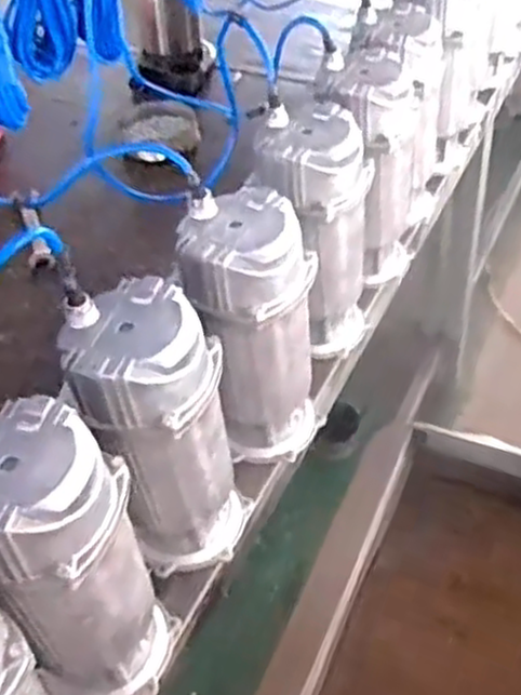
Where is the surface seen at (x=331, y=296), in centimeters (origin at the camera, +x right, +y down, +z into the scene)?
(9.0, -6.3, 101.3)

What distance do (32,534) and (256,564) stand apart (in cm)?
125.0

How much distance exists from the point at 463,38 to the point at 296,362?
0.643m

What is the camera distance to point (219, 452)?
0.782 meters

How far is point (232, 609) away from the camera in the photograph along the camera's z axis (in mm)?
1713

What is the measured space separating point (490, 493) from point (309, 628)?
292mm

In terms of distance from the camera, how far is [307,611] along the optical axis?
2.643 feet

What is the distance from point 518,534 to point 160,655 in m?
0.428

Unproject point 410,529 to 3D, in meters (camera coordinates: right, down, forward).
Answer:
(0.180, 0.218, 0.956)

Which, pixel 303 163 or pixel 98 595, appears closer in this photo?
pixel 98 595

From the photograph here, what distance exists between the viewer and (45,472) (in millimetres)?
600

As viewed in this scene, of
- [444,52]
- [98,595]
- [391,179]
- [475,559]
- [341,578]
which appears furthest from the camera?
[444,52]

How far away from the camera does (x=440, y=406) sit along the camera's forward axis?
195.6cm

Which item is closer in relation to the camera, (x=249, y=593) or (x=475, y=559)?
(x=475, y=559)

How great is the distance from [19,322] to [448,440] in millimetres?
635

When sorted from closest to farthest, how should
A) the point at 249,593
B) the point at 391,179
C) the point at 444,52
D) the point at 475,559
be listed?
the point at 475,559, the point at 391,179, the point at 444,52, the point at 249,593

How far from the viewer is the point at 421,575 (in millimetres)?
935

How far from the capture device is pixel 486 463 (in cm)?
95.9

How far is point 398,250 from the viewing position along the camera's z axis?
1163 millimetres

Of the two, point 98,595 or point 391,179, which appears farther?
point 391,179

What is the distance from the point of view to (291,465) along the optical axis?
0.954 meters

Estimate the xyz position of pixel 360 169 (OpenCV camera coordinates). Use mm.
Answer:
(114, -200, 915)

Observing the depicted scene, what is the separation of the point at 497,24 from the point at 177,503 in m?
1.129
